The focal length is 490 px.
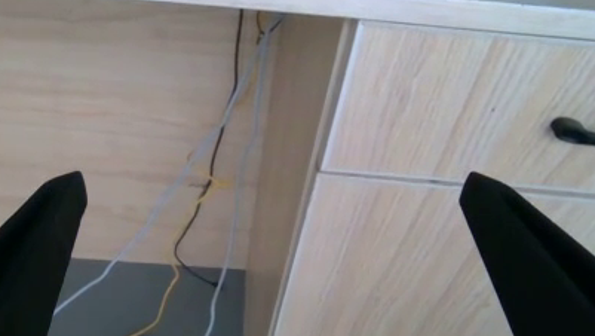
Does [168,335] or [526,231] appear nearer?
[526,231]

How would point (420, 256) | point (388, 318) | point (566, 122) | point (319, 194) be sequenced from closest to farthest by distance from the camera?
point (566, 122) < point (319, 194) < point (420, 256) < point (388, 318)

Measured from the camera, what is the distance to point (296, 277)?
470mm

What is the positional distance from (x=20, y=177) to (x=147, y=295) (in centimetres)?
41.2

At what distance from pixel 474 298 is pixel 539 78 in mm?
254

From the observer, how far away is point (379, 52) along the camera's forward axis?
0.306 metres

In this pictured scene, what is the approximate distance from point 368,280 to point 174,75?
58.8cm

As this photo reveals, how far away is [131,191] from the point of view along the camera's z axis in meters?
1.104

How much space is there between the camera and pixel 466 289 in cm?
49.1

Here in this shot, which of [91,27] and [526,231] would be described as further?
[91,27]

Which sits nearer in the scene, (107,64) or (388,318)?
(388,318)

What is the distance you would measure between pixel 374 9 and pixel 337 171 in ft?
0.410

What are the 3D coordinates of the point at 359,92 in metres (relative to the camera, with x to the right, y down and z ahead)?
(0.039, -0.045, 0.326)

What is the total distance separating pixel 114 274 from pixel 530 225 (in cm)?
126.6

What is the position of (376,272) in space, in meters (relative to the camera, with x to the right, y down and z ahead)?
(0.072, 0.098, 0.468)

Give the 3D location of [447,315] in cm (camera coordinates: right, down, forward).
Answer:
(15.4, 15.4, 52.6)

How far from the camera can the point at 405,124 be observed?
34.5 cm

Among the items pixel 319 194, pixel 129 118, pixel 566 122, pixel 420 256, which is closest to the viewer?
pixel 566 122

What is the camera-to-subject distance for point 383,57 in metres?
0.308

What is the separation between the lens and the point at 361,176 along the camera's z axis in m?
0.378

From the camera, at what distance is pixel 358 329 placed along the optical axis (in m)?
0.543

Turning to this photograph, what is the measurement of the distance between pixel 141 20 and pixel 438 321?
652mm

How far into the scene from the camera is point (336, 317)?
1.726ft
